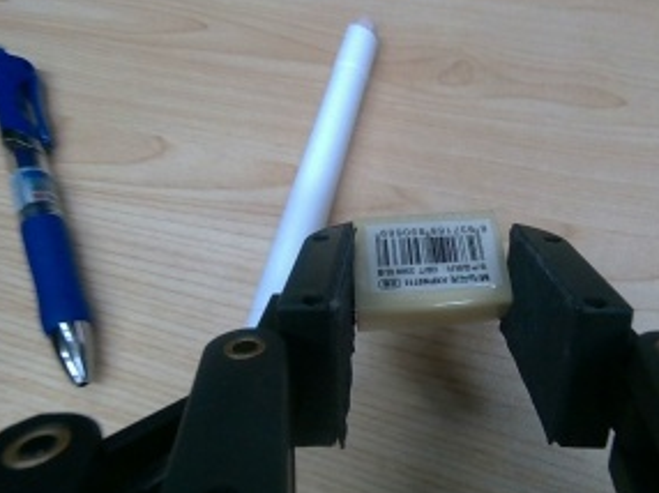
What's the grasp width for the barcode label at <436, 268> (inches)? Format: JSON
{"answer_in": 0.5}
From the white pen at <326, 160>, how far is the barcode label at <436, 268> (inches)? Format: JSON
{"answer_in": 2.9}
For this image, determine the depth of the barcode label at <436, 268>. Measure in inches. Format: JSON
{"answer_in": 3.5}
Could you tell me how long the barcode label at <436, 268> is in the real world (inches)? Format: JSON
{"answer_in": 0.9}
